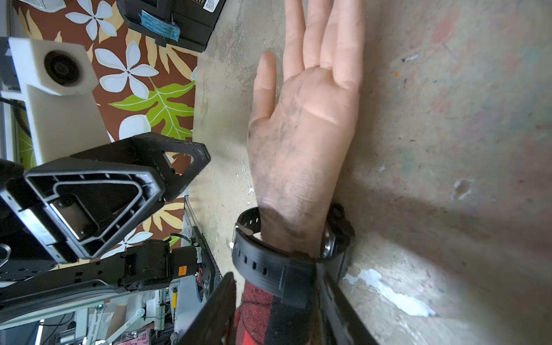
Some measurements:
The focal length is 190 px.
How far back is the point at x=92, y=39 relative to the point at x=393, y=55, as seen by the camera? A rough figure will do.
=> Approx. 0.40 metres
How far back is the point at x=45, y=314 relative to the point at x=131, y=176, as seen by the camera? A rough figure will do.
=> Approx. 0.21 metres
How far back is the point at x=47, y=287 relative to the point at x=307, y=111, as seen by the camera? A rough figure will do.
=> Approx. 0.21 metres
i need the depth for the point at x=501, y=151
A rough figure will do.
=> Approx. 0.08 metres
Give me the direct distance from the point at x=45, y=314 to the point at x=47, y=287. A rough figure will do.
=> Approx. 0.05 metres
